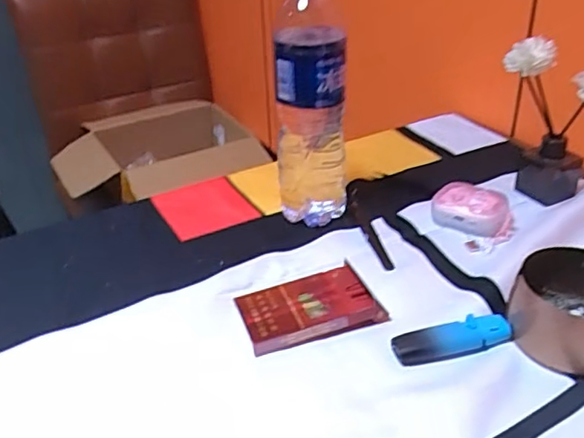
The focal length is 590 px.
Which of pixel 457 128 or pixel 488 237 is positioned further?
pixel 457 128

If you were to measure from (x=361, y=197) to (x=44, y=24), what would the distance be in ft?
3.27

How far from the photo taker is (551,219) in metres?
0.54

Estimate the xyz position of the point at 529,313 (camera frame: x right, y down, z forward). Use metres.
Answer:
(0.167, 0.066, 0.414)

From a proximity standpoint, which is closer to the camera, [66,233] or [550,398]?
[550,398]

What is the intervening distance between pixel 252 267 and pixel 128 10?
3.280ft

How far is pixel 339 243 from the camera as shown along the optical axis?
53.4cm

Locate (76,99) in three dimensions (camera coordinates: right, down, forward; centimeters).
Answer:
(-50.2, -27.9, 137.1)

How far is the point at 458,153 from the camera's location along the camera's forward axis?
70.1 centimetres

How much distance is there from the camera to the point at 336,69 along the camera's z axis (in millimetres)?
487

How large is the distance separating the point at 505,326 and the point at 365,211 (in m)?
0.19

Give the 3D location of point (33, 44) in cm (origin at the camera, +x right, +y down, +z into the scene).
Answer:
(-57.1, -38.7, 130.4)

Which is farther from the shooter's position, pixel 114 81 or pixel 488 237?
pixel 114 81

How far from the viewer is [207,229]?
573 millimetres

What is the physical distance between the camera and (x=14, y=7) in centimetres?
123.6

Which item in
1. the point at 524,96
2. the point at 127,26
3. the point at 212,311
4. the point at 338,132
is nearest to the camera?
the point at 212,311

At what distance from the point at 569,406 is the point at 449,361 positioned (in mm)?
78

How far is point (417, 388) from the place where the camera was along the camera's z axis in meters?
0.39

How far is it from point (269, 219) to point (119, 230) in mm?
145

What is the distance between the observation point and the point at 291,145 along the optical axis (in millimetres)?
540

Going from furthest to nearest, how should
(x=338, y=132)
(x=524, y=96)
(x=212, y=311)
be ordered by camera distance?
1. (x=524, y=96)
2. (x=338, y=132)
3. (x=212, y=311)

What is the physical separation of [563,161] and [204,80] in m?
0.98

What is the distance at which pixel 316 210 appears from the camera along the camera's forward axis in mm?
570
